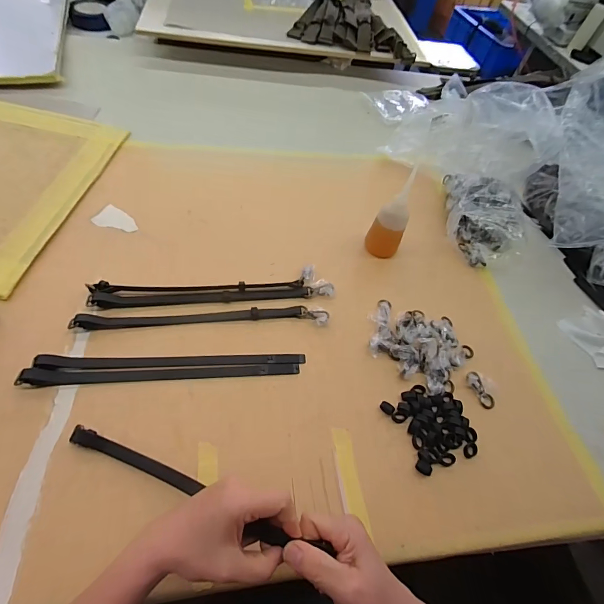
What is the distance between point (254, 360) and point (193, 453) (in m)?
0.148

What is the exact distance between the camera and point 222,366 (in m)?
0.515

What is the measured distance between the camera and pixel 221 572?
0.281m

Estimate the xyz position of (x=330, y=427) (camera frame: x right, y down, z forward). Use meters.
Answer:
(0.040, 0.175, 0.485)

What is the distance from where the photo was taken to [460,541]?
1.356 feet

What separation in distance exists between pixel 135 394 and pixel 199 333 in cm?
12.1

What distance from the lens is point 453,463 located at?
1.530 ft

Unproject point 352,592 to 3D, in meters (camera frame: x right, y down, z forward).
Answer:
(0.042, 0.243, 0.291)

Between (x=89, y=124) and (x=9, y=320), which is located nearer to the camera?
(x=9, y=320)

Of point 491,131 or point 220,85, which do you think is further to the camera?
point 220,85

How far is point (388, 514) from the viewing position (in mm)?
429

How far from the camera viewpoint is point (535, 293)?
677 millimetres

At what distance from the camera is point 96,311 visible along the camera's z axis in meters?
0.526

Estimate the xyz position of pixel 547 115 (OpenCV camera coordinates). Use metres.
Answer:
(0.450, -0.341, 0.639)

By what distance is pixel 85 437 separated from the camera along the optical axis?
422mm

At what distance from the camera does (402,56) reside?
1030 mm

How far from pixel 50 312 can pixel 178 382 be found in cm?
22.2

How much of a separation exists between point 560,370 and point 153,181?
835mm

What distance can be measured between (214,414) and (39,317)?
0.976ft

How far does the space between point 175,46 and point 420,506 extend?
4.373 ft

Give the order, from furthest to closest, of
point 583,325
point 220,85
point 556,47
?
1. point 556,47
2. point 220,85
3. point 583,325

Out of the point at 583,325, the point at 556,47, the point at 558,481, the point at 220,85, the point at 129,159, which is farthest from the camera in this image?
the point at 556,47

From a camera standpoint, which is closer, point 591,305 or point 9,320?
point 9,320
